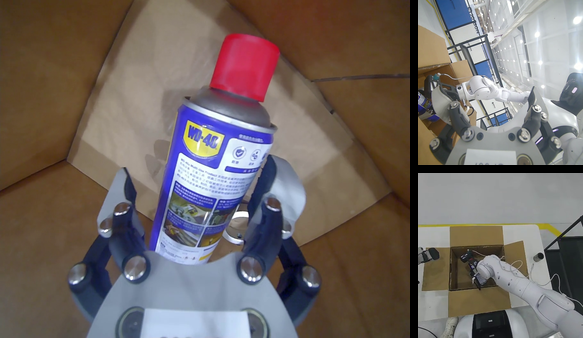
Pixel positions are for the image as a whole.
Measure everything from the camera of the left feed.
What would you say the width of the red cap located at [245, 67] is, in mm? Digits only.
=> 31
